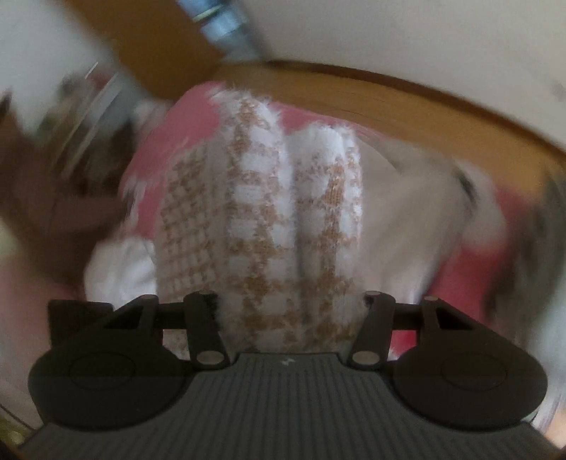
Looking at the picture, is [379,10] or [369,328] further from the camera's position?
[379,10]

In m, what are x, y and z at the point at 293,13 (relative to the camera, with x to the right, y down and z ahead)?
(0.036, -1.170, 1.145)

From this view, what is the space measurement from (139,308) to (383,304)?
0.279 ft

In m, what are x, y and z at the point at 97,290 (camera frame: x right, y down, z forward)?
(-0.478, 0.173, 0.526)

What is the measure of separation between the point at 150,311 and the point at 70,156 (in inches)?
82.01

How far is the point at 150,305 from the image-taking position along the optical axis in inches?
3.11

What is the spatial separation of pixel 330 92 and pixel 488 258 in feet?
4.436

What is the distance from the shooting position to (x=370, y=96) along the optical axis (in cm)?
128.0

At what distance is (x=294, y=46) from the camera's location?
1.449 m

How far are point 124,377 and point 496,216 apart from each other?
19.99 inches

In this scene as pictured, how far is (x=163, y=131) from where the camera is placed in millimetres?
927

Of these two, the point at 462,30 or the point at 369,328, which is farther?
the point at 462,30

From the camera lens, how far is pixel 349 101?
132.7 centimetres

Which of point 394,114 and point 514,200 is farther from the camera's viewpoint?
point 394,114

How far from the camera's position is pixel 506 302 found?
0.267 meters

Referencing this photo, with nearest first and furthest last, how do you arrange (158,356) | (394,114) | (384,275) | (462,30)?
(158,356), (384,275), (462,30), (394,114)

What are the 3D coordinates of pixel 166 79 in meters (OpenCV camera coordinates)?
(-0.996, -1.183, 1.799)

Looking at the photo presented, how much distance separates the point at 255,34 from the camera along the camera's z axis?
1.544 metres

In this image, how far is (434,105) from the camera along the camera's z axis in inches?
42.97

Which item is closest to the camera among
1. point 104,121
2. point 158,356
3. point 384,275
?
point 158,356

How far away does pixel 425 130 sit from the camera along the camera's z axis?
3.514ft

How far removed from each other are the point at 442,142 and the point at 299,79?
3.337ft

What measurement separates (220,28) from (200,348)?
123.35 inches
